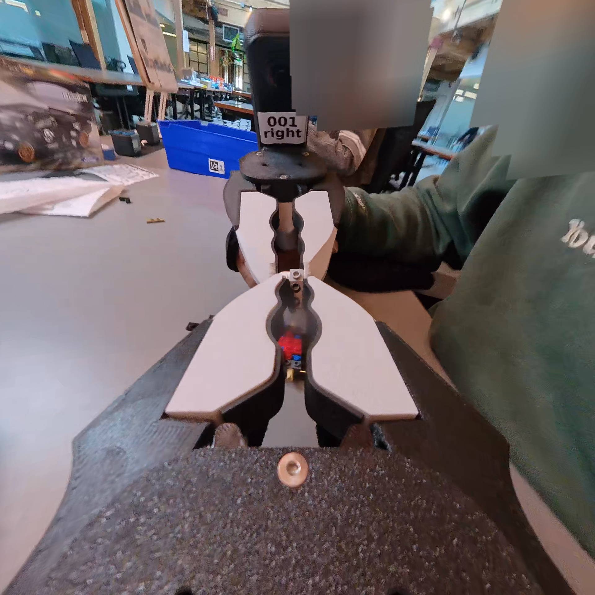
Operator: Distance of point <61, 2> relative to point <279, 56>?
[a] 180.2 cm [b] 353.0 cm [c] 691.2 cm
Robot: c
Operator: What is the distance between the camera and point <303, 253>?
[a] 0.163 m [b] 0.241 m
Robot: a
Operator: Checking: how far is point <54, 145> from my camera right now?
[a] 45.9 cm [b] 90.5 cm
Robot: a
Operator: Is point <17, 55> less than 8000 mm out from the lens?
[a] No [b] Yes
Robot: b
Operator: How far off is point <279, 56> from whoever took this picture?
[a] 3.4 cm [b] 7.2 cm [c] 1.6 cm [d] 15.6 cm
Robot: d
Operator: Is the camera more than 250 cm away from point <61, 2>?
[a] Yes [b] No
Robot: a
